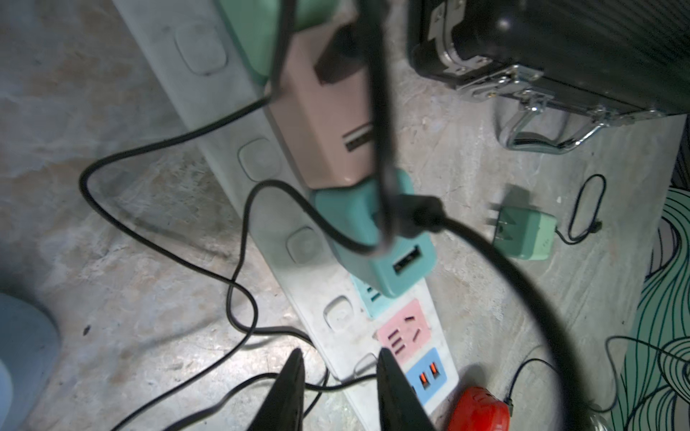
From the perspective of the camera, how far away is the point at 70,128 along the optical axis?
10.0 centimetres

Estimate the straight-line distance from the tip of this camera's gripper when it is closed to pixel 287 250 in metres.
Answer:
0.049

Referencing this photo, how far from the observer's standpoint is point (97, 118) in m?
0.103

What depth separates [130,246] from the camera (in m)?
0.114

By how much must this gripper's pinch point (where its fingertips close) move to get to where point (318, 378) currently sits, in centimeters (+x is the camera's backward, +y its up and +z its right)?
(-7.3, -5.3, -1.5)

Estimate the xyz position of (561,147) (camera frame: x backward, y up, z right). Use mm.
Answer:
(-232, 65, 212)

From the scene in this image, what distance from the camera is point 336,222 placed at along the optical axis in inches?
3.46

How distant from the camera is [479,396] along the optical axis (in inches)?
8.85

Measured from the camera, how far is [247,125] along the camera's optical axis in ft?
0.325

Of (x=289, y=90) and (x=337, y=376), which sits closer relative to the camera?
(x=289, y=90)

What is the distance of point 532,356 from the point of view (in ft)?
0.935

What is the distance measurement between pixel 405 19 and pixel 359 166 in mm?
139

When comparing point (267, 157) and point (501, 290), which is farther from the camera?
point (501, 290)

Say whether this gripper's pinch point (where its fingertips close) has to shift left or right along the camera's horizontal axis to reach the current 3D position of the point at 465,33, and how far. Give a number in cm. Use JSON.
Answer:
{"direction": "right", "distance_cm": 6.2}

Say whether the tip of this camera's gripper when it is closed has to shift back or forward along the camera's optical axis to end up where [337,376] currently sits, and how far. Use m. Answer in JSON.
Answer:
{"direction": "forward", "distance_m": 0.045}

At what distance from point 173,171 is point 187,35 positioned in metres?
0.056

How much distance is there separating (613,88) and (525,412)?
336 millimetres

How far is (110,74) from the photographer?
102mm

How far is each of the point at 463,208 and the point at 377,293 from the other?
112 mm

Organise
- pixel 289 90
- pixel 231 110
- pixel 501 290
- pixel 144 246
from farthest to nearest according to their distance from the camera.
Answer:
pixel 501 290, pixel 144 246, pixel 231 110, pixel 289 90

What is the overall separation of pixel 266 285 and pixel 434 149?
0.483 feet

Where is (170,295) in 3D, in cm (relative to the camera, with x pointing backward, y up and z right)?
(-12.4, -3.7, -8.7)

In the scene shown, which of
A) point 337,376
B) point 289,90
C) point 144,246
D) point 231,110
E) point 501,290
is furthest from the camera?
point 501,290

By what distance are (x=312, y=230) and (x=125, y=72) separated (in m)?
0.103

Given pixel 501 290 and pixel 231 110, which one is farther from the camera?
pixel 501 290

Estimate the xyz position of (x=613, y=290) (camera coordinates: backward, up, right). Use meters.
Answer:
(-0.353, -0.096, 0.401)

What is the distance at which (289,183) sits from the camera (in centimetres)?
10.8
